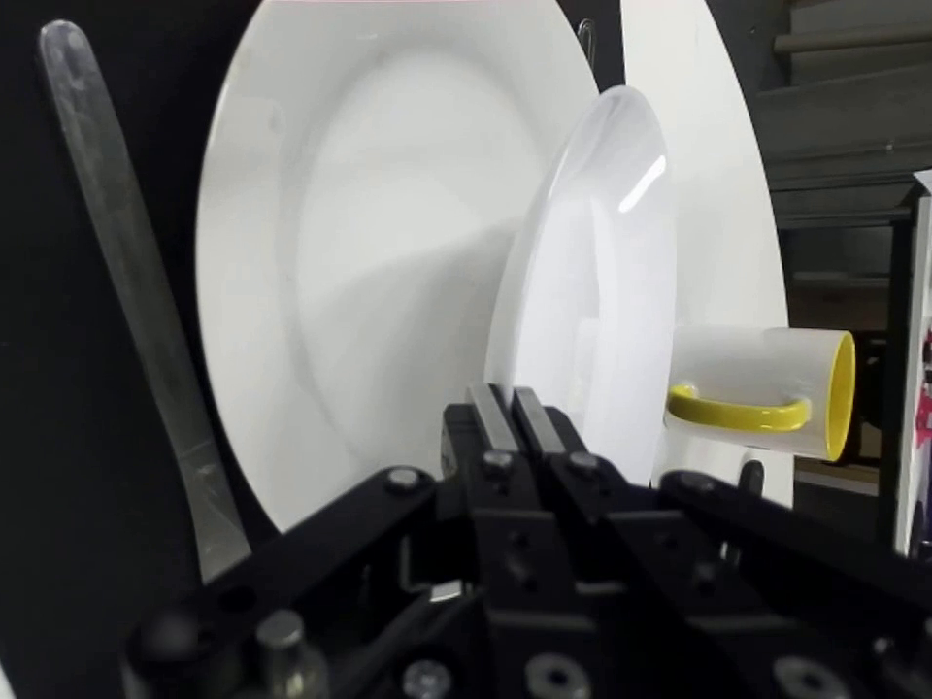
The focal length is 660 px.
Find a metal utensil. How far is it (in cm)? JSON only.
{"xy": [73, 74], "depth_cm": 16.1}
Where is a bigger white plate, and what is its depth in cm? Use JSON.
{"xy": [401, 105], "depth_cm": 23.3}
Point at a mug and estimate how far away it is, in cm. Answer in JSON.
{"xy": [763, 380], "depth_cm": 41.2}
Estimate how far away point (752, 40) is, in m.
2.809
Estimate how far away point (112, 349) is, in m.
0.177
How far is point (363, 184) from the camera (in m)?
0.225
